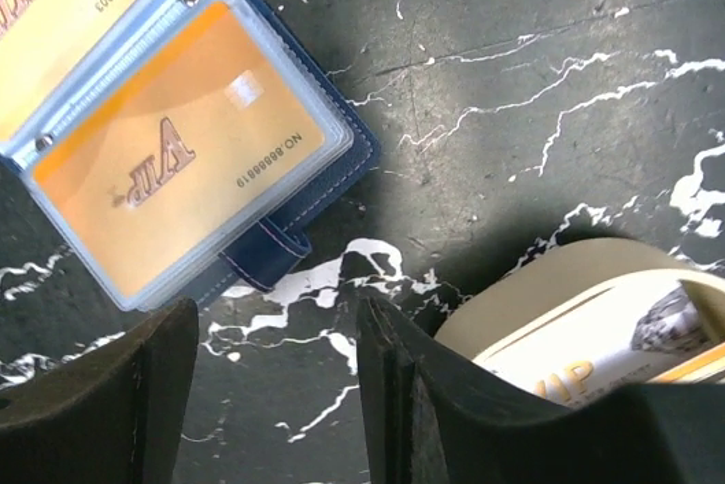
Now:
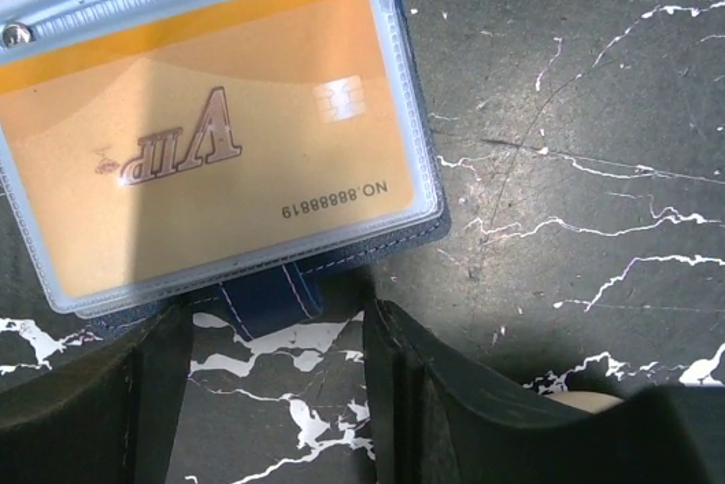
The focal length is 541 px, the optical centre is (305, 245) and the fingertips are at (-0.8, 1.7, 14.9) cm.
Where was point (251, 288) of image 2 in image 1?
[245, 249]
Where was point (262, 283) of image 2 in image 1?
[251, 242]
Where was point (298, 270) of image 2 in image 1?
[273, 224]
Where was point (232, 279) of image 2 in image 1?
[228, 246]
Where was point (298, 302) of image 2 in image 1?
[283, 247]
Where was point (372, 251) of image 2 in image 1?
[331, 191]
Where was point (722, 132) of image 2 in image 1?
out of view
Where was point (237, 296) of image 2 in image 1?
[239, 259]
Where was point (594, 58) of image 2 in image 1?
out of view
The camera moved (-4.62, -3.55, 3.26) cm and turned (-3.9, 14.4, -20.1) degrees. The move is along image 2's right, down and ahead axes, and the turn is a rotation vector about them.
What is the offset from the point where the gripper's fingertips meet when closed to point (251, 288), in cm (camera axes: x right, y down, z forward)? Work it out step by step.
Same point in image 1: (245, 249)
Lens distortion: small
Corrected for the turn = (245, 249) rotated by (3.9, -14.4, 20.1) degrees = (112, 165)
Parallax in x = 112 - 251 = -139 px
Pixels from centre = 112 - 305 = -193 px
Depth = (focal length * move right - pixels from centre * move ahead) / parallax = (541 * (-4.62) - (-193) * 3.26) / (-139) = (-2499.42 - (-629.18)) / (-139) = -1870.24 / (-139) = 13.5 cm
Right of the camera = (x - centre x) * depth / focal length = (251 - 305) * 13.5 / 541 = -1.3 cm
Down from the camera = (y - centre y) * depth / focal length = (288 - 245) * 13.5 / 541 = 1.1 cm
From the fingertips = (right, down, depth) - fingertips = (-1.3, 1.1, 13.5) - (-0.8, 1.7, 14.9) = (-0.5, -0.6, -1.4) cm
If I closed now, would that point be between the fingertips? maybe
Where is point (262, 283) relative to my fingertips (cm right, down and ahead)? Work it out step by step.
Same point in image 1: (251, 242)
Lens distortion: small
Corrected for the turn = (251, 242) rotated by (3.9, -14.4, 20.1) degrees = (121, 160)
Parallax in x = 121 - 262 = -141 px
Pixels from centre = 121 - 305 = -184 px
Depth = (focal length * move right - pixels from centre * move ahead) / parallax = (541 * (-4.62) - (-184) * 3.26) / (-141) = (-2499.42 - (-599.84)) / (-141) = -1899.58 / (-141) = 13.5 cm
Right of the camera = (x - centre x) * depth / focal length = (262 - 305) * 13.5 / 541 = -1.1 cm
Down from the camera = (y - centre y) * depth / focal length = (283 - 245) * 13.5 / 541 = 0.9 cm
From the fingertips = (right, down, depth) - fingertips = (-1.1, 0.9, 13.5) - (-0.8, 1.7, 14.9) = (-0.3, -0.8, -1.4) cm
If I closed now, would that point be between the fingertips? maybe
